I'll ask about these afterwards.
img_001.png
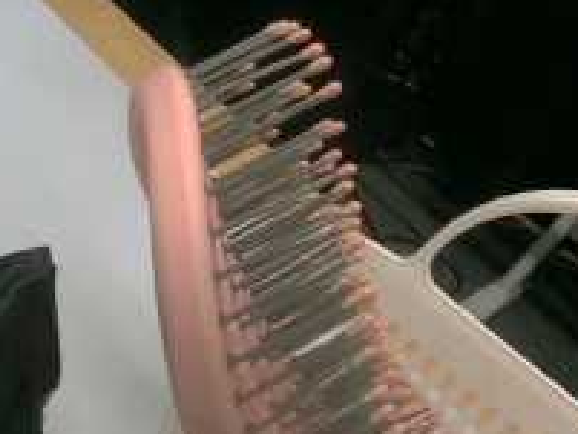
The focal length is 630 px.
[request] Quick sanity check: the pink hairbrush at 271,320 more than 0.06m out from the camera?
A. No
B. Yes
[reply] B.
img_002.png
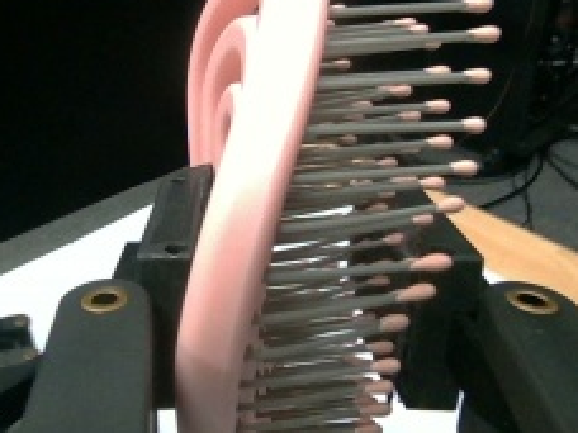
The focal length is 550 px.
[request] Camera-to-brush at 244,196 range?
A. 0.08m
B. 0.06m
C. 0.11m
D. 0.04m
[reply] B.
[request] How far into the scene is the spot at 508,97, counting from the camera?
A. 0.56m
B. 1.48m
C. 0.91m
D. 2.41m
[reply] B.
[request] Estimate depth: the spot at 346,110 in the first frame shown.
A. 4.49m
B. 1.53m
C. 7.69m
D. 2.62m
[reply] B.
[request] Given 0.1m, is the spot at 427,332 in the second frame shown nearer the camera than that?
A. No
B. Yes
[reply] B.
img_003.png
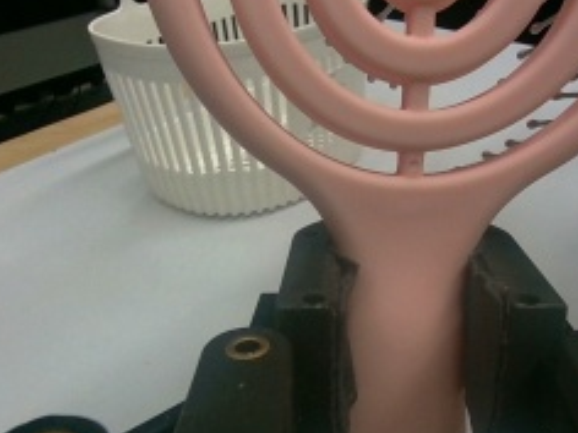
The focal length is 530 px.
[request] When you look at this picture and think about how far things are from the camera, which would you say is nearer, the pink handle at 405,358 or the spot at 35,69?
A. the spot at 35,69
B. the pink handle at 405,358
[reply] B.
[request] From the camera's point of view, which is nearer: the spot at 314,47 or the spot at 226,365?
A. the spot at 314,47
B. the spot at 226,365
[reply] B.
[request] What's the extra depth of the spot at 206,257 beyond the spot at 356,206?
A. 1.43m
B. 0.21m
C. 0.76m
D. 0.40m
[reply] B.
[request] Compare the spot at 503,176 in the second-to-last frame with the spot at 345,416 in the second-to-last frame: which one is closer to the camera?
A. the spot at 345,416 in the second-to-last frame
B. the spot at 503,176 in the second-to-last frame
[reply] A.
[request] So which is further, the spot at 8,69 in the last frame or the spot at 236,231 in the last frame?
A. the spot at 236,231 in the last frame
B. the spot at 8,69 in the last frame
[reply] B.
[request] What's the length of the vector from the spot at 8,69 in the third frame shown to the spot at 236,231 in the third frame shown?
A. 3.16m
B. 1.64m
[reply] B.
